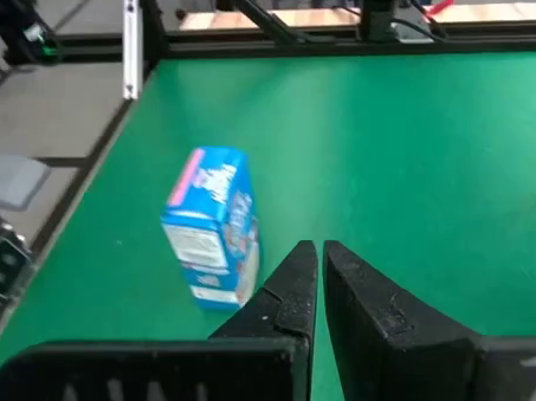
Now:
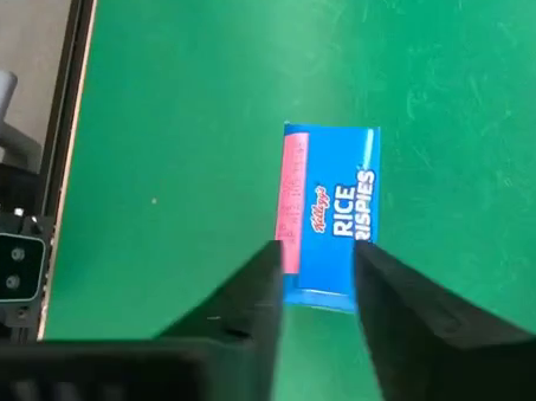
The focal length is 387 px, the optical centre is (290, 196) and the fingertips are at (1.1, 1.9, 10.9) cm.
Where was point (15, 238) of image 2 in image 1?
[13, 248]
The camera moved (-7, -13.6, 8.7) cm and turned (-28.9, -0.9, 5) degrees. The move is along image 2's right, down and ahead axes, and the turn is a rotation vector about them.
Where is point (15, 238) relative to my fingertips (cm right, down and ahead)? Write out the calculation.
Match in image 1: (13, 248)
Lens distortion: small
Corrected for the turn = (13, 248) rotated by (28.9, 0.9, -5) degrees = (7, 72)
Shift in y = 72 - 238 = -166 px
Pixels from centre = 72 - 196 = -124 px
Depth = (focal length * move down - pixels from centre * move ahead) / shift = (387 * (-13.6) - (-124) * 8.7) / (-166) = (-5263.2 - (-1078.8)) / (-166) = -4184.4 / (-166) = 25.2 cm
Right of the camera: about -18.1 cm
Down from the camera: about 2.8 cm
From the fingertips = (right, down, depth) - fingertips = (-18.1, 2.8, 25.2) - (1.1, 1.9, 10.9) = (-19.2, 0.9, 14.3) cm
Between the fingers? no
